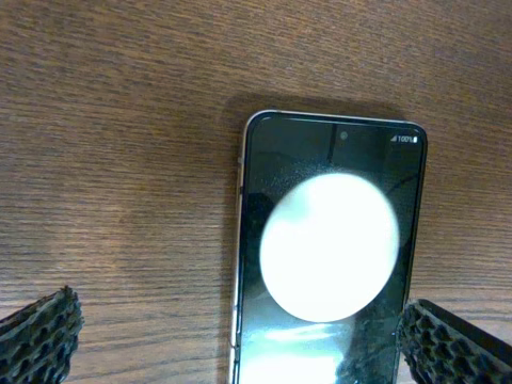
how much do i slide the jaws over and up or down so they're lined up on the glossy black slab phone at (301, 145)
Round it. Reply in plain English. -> Lining up the fingers on the glossy black slab phone means moving them 0.02 m to the right and 0.03 m up.
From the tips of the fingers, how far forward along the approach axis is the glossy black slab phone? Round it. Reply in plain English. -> Depth-wise, along the approach, the glossy black slab phone lies in front of the fingers by 0.04 m.
